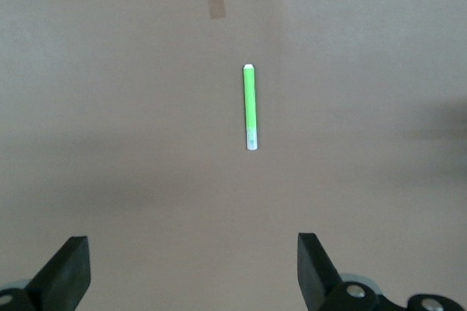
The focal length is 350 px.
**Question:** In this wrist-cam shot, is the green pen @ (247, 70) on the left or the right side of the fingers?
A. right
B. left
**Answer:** A

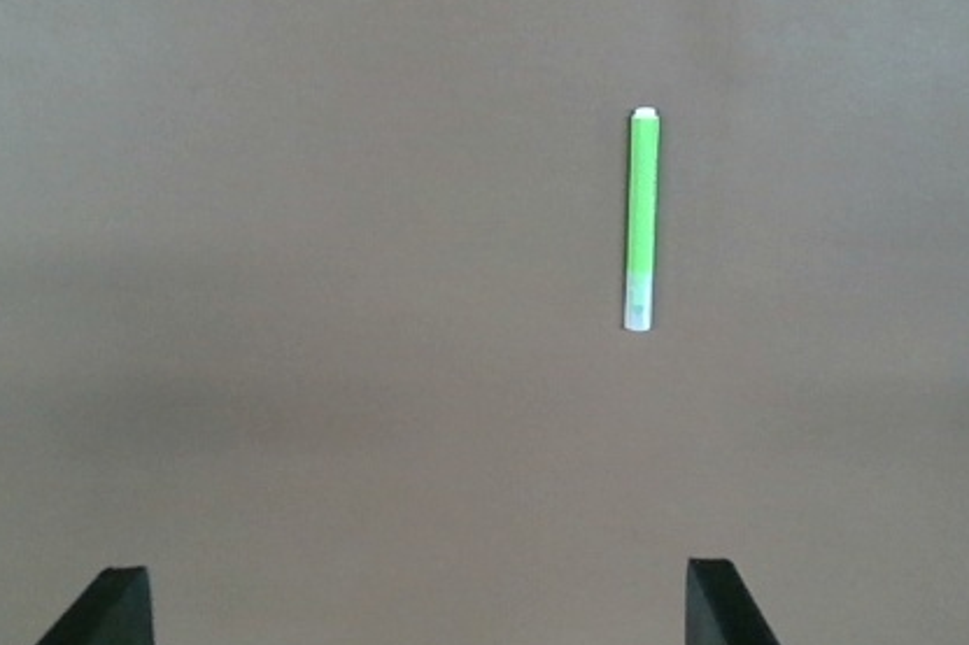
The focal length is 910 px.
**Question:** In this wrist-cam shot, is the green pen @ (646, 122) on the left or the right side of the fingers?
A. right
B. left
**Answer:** A

